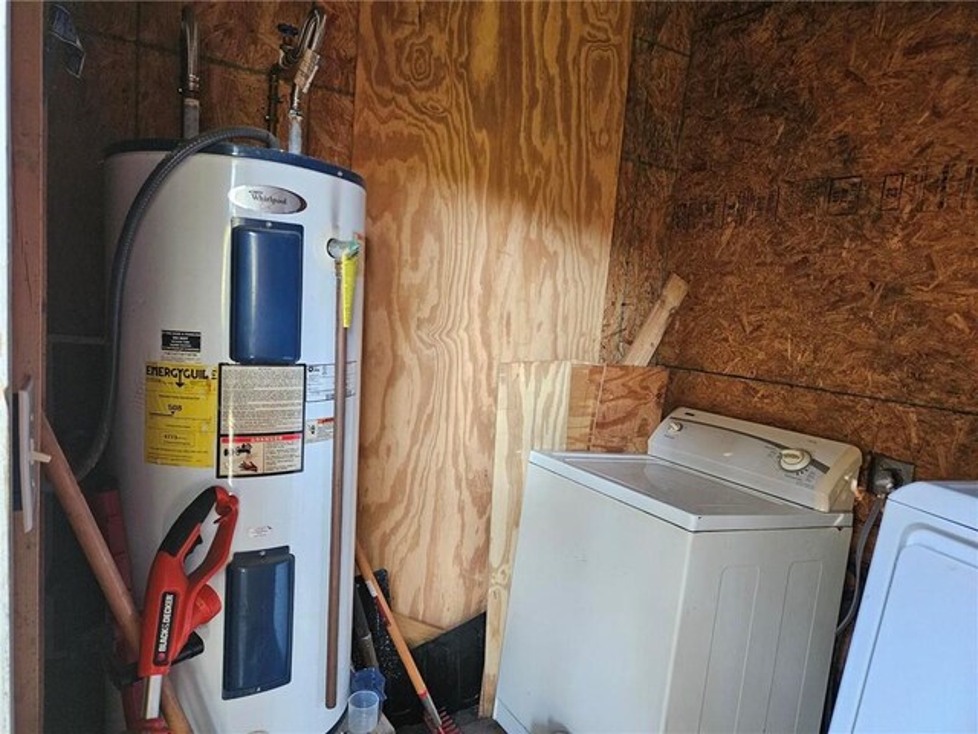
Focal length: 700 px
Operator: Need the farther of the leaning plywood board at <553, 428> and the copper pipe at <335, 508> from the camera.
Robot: the leaning plywood board
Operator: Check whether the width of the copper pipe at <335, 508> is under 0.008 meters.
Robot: no
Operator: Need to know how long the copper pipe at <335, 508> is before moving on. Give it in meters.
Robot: 0.89 meters
